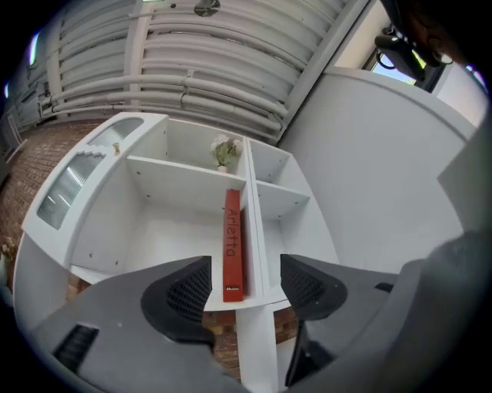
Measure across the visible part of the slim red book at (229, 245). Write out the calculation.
Physical size ≈ 3.9 cm
Opposite edges: (222, 245), (242, 245)
Apparent size = 242 − 222 = 20 px
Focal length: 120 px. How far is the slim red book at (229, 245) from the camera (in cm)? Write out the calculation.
Distance from the camera = focal length × physical size ÷ apparent size = 120 × 3.9 ÷ 20 = 23.4 cm
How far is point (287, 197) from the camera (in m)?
0.461
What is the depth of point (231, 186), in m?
0.385
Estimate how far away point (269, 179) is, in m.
0.791
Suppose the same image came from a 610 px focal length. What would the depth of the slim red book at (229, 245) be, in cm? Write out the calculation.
Distance from the camera = focal length × physical size ÷ apparent size = 610 × 3.9 ÷ 20 = 119.0 cm
